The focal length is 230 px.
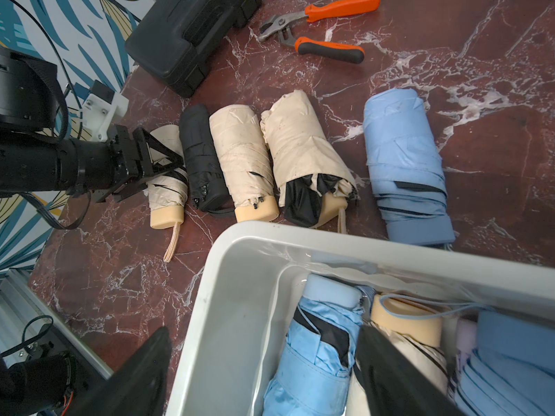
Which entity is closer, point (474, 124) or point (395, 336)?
point (395, 336)

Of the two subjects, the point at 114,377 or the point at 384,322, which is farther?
the point at 384,322

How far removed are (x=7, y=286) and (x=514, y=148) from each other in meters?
0.866

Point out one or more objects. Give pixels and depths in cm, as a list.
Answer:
- blue umbrella [406,166]: 23.6 cm

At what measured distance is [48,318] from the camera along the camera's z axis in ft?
1.275

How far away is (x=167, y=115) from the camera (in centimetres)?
44.2

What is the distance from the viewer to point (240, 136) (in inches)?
12.15

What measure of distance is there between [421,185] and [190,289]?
30.2 centimetres

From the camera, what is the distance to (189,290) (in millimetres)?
321

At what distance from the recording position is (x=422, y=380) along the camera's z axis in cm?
7.0

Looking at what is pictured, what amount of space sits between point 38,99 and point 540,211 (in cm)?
47.2

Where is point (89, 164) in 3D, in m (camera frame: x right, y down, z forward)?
(-0.221, -0.047, 0.261)

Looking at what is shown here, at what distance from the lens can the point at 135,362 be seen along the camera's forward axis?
72 mm

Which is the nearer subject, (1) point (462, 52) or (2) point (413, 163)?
(2) point (413, 163)

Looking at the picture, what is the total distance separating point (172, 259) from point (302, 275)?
20.6 centimetres

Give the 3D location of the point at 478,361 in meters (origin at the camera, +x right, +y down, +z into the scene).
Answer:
(0.132, 0.095, 0.163)

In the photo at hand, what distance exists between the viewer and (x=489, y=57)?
277mm

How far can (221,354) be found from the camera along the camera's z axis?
0.166 m
